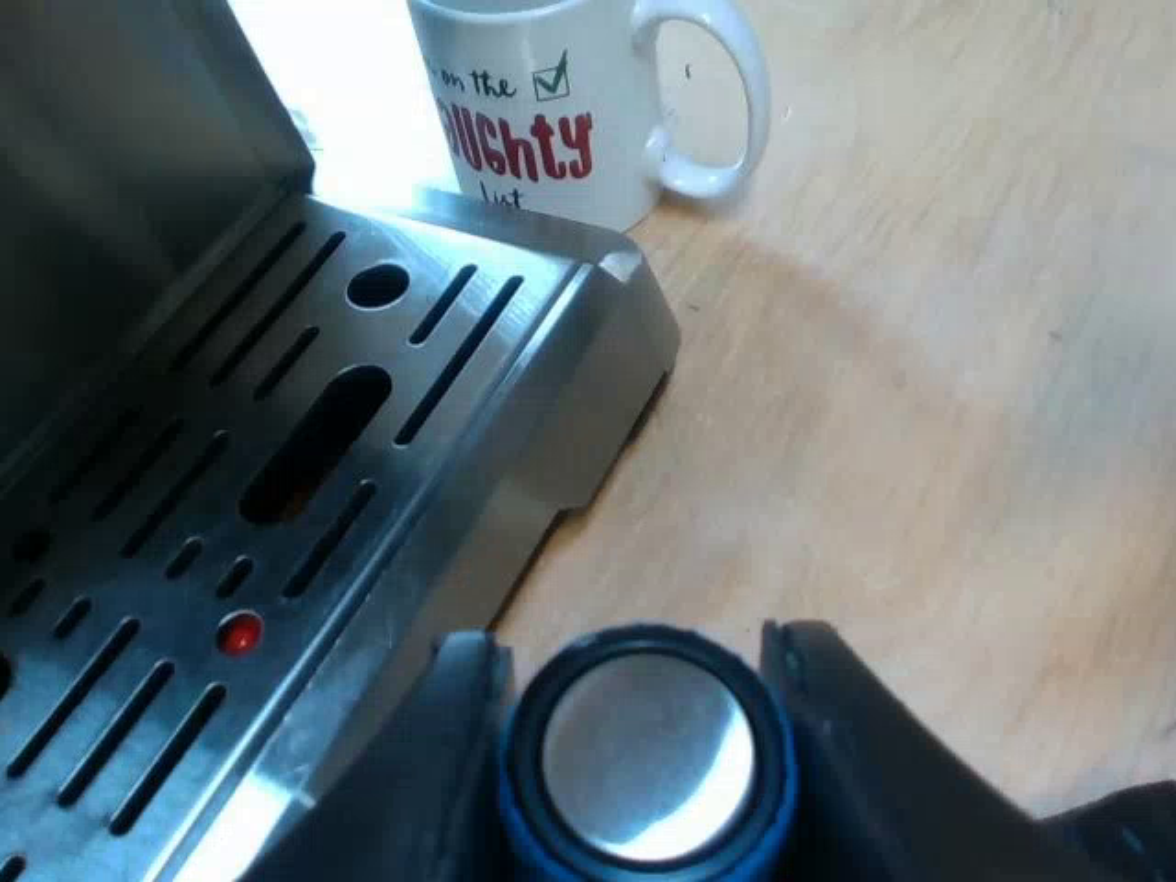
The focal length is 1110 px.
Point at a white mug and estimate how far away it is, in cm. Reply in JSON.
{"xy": [552, 111], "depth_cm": 36.7}
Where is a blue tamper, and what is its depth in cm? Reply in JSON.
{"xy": [647, 754], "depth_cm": 9.7}
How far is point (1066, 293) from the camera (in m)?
0.37
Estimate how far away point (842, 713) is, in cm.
9.4
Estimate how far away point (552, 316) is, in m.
0.31
